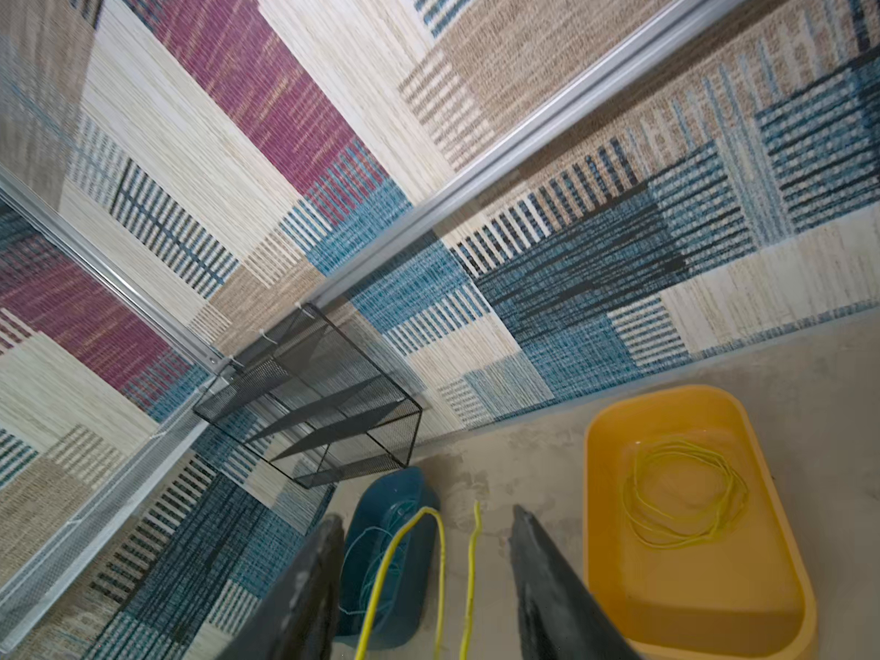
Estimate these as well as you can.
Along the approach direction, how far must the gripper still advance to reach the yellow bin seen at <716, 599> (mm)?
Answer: about 131 millimetres
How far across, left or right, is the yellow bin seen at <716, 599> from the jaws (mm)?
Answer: 264 millimetres to the right
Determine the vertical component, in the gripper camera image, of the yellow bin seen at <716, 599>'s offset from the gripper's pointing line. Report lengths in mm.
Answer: 270 millimetres down
